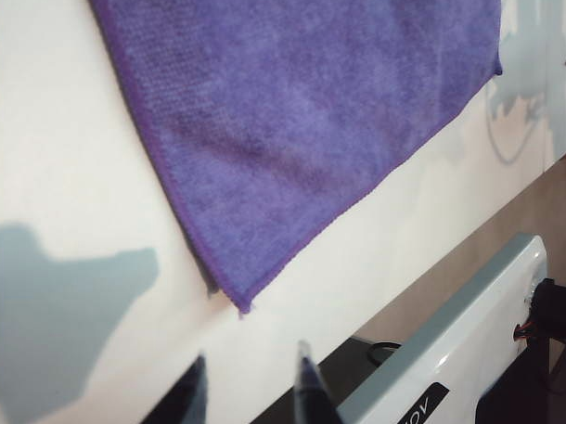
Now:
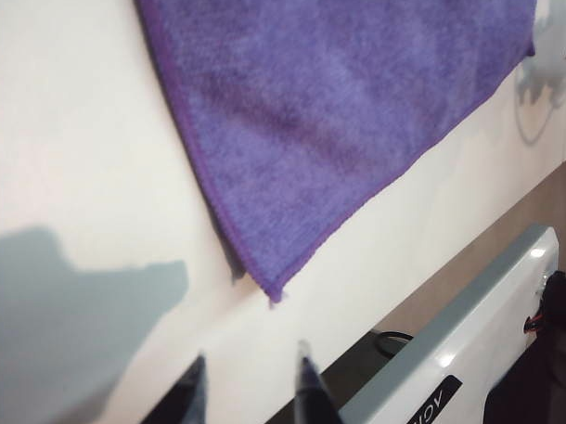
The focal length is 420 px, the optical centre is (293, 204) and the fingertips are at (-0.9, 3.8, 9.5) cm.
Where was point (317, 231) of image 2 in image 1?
[287, 247]
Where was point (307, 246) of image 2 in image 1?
[277, 261]
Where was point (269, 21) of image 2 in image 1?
[230, 66]
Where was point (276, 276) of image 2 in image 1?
[246, 289]
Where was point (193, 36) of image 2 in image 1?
[161, 83]
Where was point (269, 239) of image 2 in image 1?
[240, 256]
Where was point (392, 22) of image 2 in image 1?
[353, 55]
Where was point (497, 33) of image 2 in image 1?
[460, 57]
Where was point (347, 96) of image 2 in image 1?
[310, 124]
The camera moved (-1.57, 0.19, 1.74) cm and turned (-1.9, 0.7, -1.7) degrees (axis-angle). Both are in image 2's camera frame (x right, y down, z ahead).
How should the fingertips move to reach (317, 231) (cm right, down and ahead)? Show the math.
Same point in image 1: (287, 247)
Lens distortion: small
Corrected for the turn = (287, 247) rotated by (1.9, -0.7, 1.7) degrees = (281, 233)
Parallax in x = 281 − 317 = -36 px
Pixels from centre = 281 − 293 = -12 px
Depth = (focal length × move right − pixels from centre × move ahead) ÷ parallax = (420 × (-1.57) − (-12) × 1.74) ÷ (-36) = (-659.4 − (-20.88)) ÷ (-36) = -638.52 ÷ (-36) = 17.7 cm
Right of the camera = (x − centre x) × depth ÷ focal length = (317 − 293) × 17.7 ÷ 420 = 1.0 cm
Down from the camera = (y − centre y) × depth ÷ focal length = (231 − 204) × 17.7 ÷ 420 = 1.1 cm
From the fingertips = (right, down, depth) − fingertips = (1.0, 1.1, 17.7) − (-0.9, 3.8, 9.5) = (1.9, -2.7, 8.2) cm
Between the fingers? no
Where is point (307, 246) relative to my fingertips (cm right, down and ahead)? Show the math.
Same point in image 1: (277, 261)
Lens distortion: small
Corrected for the turn = (277, 261) rotated by (1.9, -0.7, 1.7) degrees = (270, 246)
Parallax in x = 270 − 307 = -37 px
Pixels from centre = 270 − 293 = -23 px
Depth = (focal length × move right − pixels from centre × move ahead) ÷ parallax = (420 × (-1.57) − (-23) × 1.74) ÷ (-37) = (-659.4 − (-40.02)) ÷ (-37) = -619.38 ÷ (-37) = 16.7 cm
Right of the camera = (x − centre x) × depth ÷ focal length = (307 − 293) × 16.7 ÷ 420 = 0.6 cm
Down from the camera = (y − centre y) × depth ÷ focal length = (246 − 204) × 16.7 ÷ 420 = 1.7 cm
From the fingertips = (right, down, depth) − fingertips = (0.6, 1.7, 16.7) − (-0.9, 3.8, 9.5) = (1.5, -2.1, 7.2) cm
Between the fingers? no
